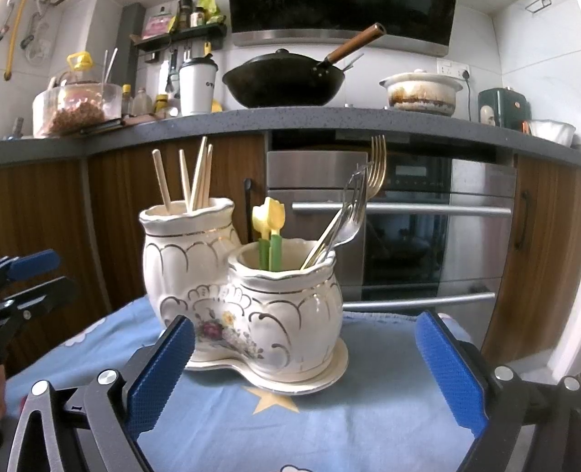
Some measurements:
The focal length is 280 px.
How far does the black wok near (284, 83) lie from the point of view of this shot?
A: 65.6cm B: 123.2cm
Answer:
A
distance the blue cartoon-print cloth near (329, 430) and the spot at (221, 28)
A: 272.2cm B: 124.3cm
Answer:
B
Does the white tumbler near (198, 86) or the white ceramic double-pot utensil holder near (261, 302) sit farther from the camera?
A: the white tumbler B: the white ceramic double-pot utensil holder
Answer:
A
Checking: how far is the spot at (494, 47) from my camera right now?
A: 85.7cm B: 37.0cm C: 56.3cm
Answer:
A
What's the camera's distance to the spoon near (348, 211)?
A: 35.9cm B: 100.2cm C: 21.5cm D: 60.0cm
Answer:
C
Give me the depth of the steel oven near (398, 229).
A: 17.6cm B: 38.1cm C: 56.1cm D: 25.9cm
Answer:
C
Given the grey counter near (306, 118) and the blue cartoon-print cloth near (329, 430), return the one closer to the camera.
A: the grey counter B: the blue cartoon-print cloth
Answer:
B
